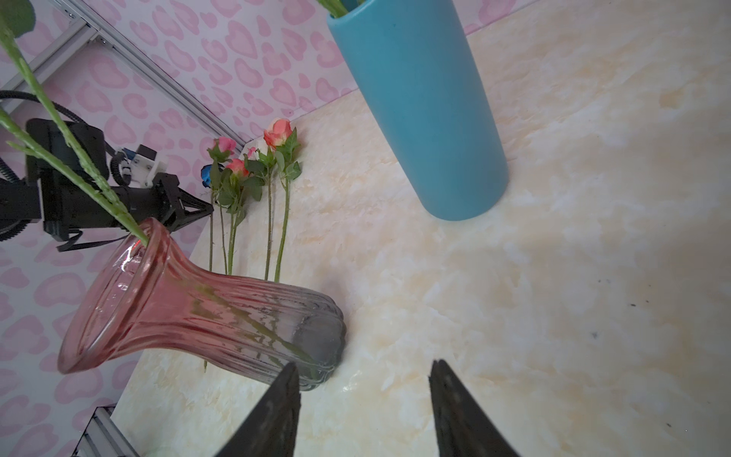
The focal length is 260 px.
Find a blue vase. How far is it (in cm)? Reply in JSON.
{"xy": [402, 42], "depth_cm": 15.2}
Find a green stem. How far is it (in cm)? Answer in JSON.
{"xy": [285, 183], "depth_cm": 55.8}
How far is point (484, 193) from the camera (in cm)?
25.5
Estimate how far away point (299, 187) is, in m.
0.52
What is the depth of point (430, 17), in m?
0.15
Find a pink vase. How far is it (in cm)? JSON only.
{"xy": [249, 324], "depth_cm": 22.5}
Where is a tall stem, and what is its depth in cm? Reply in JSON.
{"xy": [267, 251], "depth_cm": 47.4}
